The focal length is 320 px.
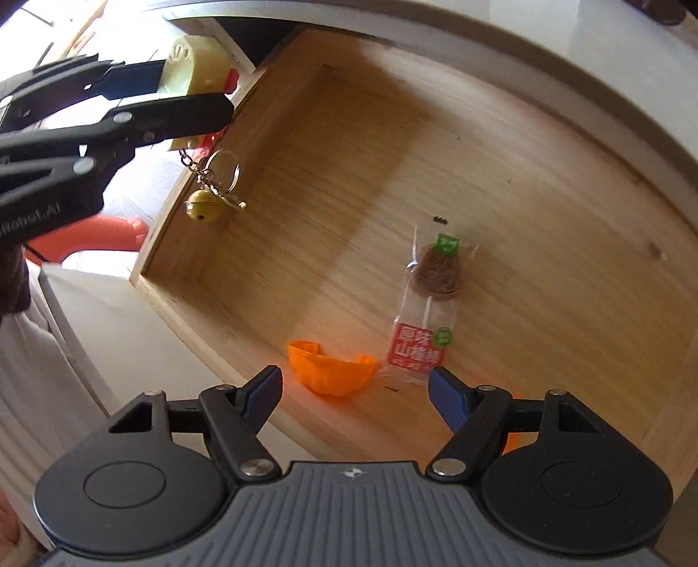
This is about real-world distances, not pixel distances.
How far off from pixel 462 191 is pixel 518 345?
12.4 cm

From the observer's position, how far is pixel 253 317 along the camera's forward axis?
0.880 ft

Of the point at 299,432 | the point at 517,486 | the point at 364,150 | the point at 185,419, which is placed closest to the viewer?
the point at 517,486

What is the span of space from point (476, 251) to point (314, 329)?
13.7 cm

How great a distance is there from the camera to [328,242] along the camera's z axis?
9.97 inches

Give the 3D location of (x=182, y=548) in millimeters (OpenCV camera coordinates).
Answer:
(-26, 37, 33)

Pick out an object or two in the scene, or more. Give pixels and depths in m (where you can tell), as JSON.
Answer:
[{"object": "wooden drawer", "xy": [436, 175], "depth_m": 0.232}, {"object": "clear snack packet", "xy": [430, 301]}, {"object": "small brass bell", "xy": [202, 208]}]

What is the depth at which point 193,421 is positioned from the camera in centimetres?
8.2

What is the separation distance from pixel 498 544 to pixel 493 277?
0.215 meters

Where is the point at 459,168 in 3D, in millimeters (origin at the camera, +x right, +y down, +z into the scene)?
(79, -102, 227)

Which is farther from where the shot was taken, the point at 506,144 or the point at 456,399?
the point at 506,144

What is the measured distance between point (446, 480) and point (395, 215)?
0.210 m

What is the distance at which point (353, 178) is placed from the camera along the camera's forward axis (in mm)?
248

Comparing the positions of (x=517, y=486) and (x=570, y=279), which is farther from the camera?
(x=570, y=279)

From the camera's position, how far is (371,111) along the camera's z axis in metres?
0.244

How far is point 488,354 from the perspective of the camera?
0.227 metres

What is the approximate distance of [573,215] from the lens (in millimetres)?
205

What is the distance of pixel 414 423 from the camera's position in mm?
229
